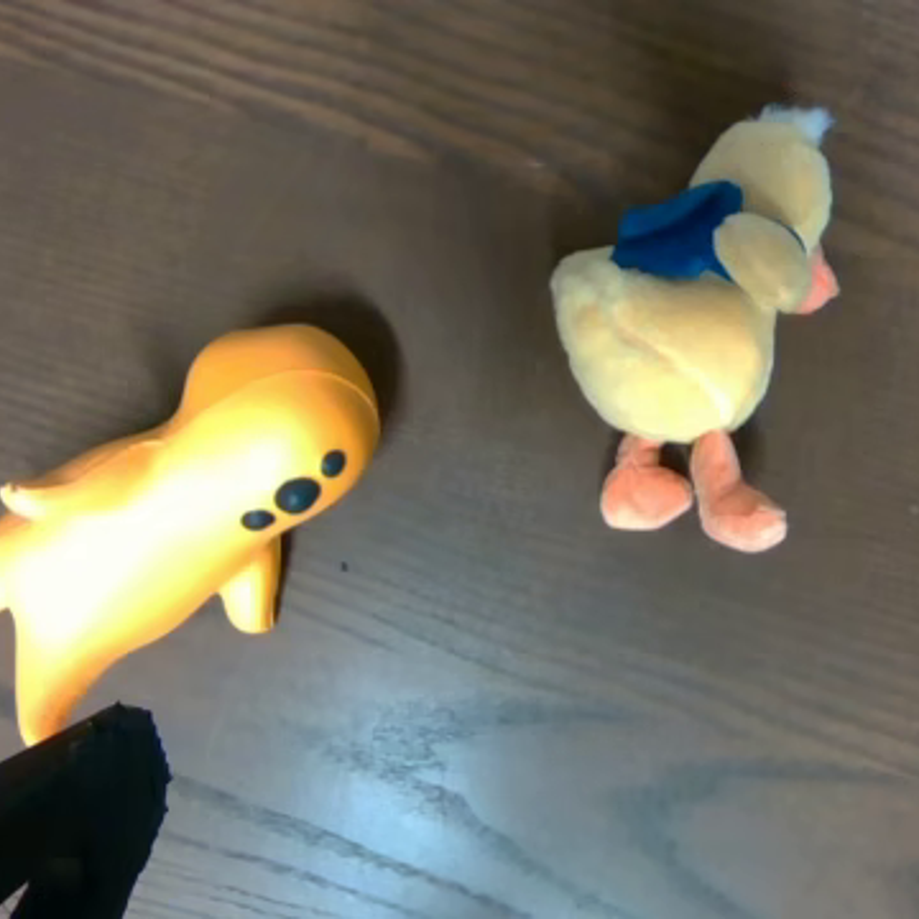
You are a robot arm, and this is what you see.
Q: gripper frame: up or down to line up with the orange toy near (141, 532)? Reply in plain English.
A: In gripper coordinates, pointing straight at the orange toy near (141, 532) requires the gripper to move down.
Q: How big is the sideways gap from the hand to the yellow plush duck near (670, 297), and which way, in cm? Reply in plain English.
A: Measured left/right from the fingertips, the yellow plush duck near (670, 297) sits 3.9 centimeters right.
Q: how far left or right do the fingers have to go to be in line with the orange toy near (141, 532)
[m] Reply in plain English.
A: Laterally, the orange toy near (141, 532) lies away from the gripper tips by 0.117 meters left.
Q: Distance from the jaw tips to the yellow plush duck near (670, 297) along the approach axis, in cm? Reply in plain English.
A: The approach-axis offset between the TCP and the yellow plush duck near (670, 297) is 17.6 centimeters.
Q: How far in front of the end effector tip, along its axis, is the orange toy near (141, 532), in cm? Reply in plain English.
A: The remaining forward travel before the fingers are even with the orange toy near (141, 532) is 13.8 centimeters.
